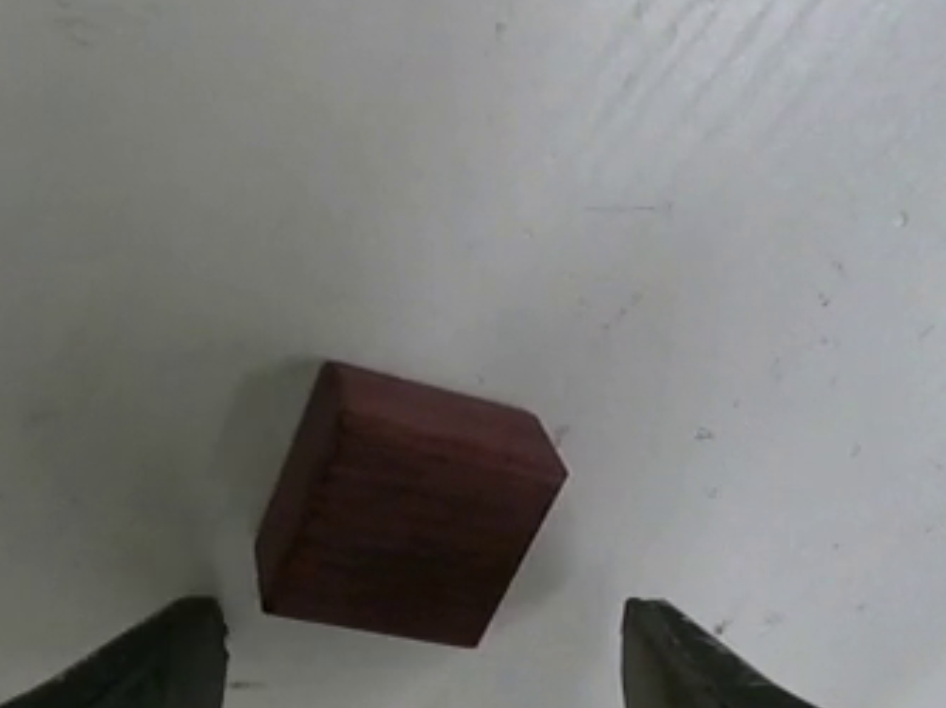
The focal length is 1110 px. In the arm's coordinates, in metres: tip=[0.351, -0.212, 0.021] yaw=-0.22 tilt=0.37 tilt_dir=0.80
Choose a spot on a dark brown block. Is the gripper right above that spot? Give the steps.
Dark brown block: pixel (414, 488)
Spot straight below the gripper: (415, 623)
Error right in the picture ≈ 0.000 m
Error up in the picture ≈ 0.028 m
Picture right, in the arm's axes = (cos(yaw), sin(yaw)) = (cos(-0.22), sin(-0.22)) = (0.976, -0.218)
Picture up, in the arm's axes = (-sin(yaw), cos(yaw)) = (0.218, 0.976)
Move = error right · picture right + error up · picture up = 0.000 · (0.976, -0.218) + 0.028 · (0.218, 0.976) = (0.006, 0.027) m
Target = tip + move = (0.351, -0.212) + (0.006, 0.027) = (0.357, -0.185) m
Distance to move = √(0.006² + 0.027²) = 0.028 m
Lined up (within 0.02 m)? 0.028 ≥ 0.02, so no
